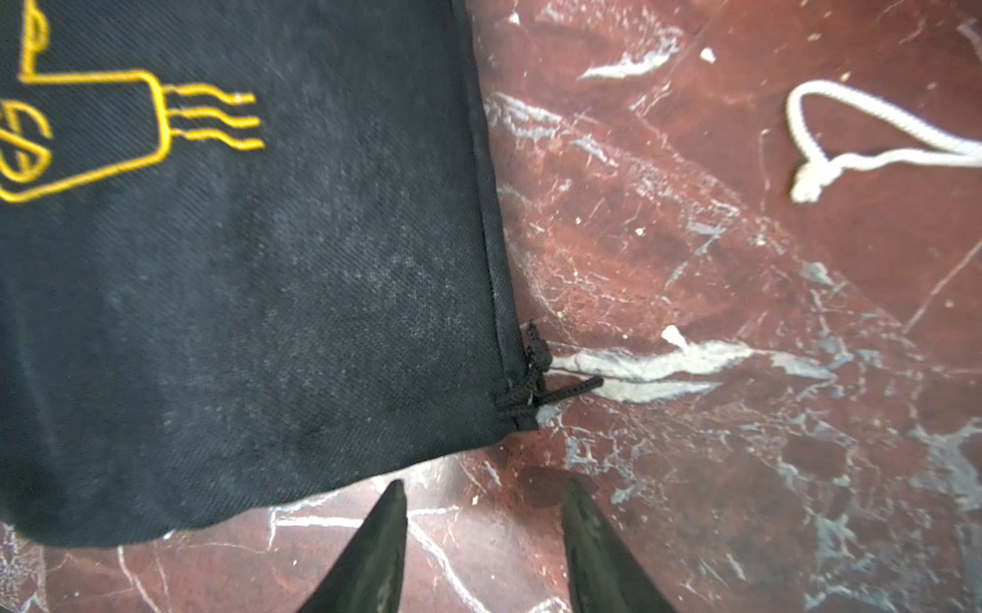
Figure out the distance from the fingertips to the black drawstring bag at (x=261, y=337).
About 73 millimeters.
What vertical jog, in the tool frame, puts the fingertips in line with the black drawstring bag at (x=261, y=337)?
39 millimeters up.
